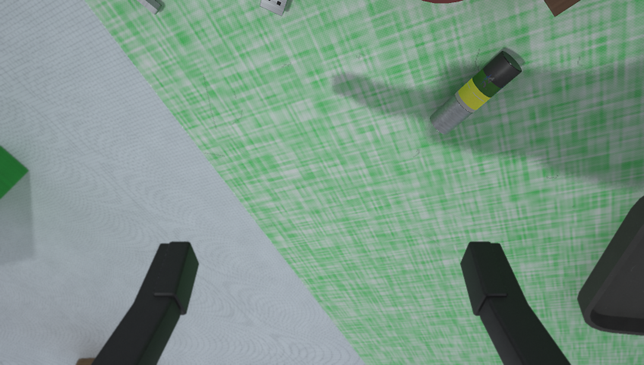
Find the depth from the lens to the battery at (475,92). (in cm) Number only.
21.0
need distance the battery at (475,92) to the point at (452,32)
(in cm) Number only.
3.2
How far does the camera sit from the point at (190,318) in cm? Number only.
202.8
